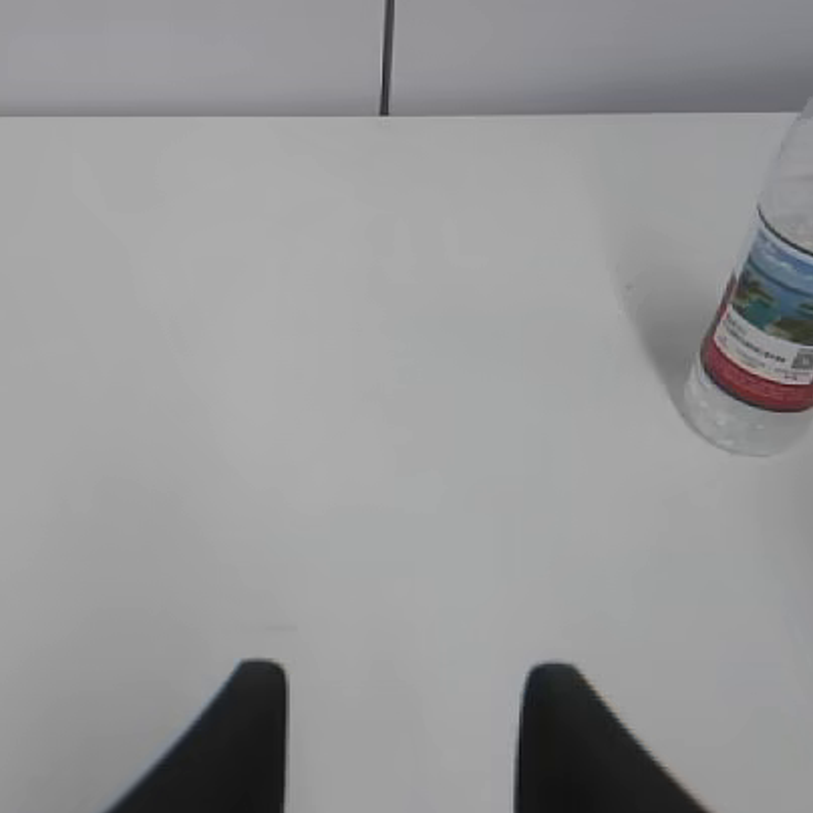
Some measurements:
1. If I'm looking through this camera, how far away is the bottle, in millimetres?
410
2. Give me the side offset to the bottle, measured from the fingertips. In millimetres, please.
right 166
3. Report the bottle's offset above or below the gripper's aim line in the gripper's own frame. In millimetres, please.
up 5
